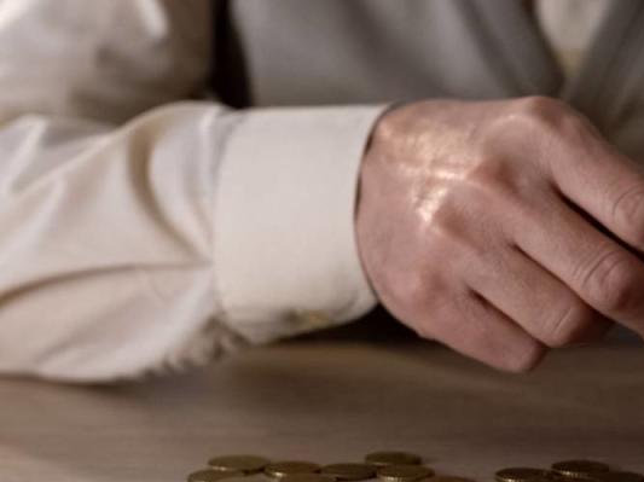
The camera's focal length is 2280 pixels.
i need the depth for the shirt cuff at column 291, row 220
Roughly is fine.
30 in.

